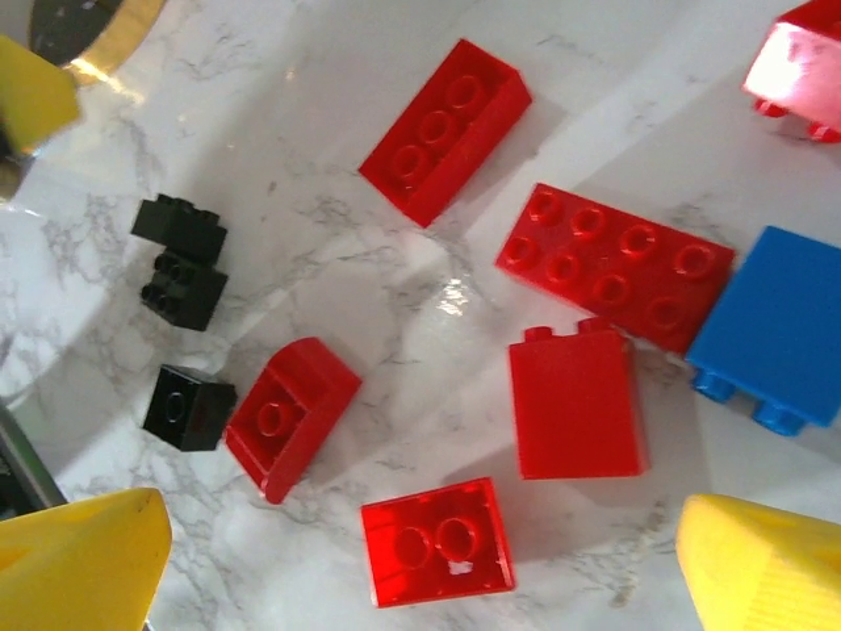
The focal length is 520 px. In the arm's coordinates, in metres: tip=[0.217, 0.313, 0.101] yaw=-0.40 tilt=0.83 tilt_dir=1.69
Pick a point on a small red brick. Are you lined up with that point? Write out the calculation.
Small red brick: at (436, 540)
Where the gripper would land if lowered vertically: (554, 494)
Offset right in the picture ≈ -0.032 m
Offset up in the picture ≈ -0.014 m
Picture right, in the arm's axes = (cos(yaw), sin(yaw)) = (cos(-0.40), sin(-0.40)) = (0.921, -0.389)
Picture up, in the arm's axes = (-sin(yaw), cos(yaw)) = (0.389, 0.921)
Move = offset right × picture right + offset up × picture up = -0.032 × (0.921, -0.389) + (-0.014) × (0.389, 0.921) = (-0.035, 0.000) m
Target = tip + move = (0.217, 0.313) + (-0.035, 0.000) = (0.182, 0.313) m
Length of the move = √((-0.035)² + 0.000²) = 0.035 m
Lined up (within 0.02 m)? 0.035 ≥ 0.02, so no
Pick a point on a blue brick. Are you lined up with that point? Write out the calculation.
Blue brick: at (775, 329)
Where the gripper would land if lowered vertically: (554, 494)
Offset right in the picture ≈ 0.063 m
Offset up in the picture ≈ 0.040 m
Picture right, in the arm's axes = (cos(yaw), sin(yaw)) = (cos(-0.40), sin(-0.40)) = (0.921, -0.389)
Picture up, in the arm's axes = (-sin(yaw), cos(yaw)) = (0.389, 0.921)
Move = offset right × picture right + offset up × picture up = 0.063 × (0.921, -0.389) + 0.040 × (0.389, 0.921) = (0.074, 0.012) m
Target = tip + move = (0.217, 0.313) + (0.074, 0.012) = (0.291, 0.325) m
Length of the move = √(0.074² + 0.012²) = 0.075 m
Lined up (within 0.02 m)? 0.075 ≥ 0.02, so no
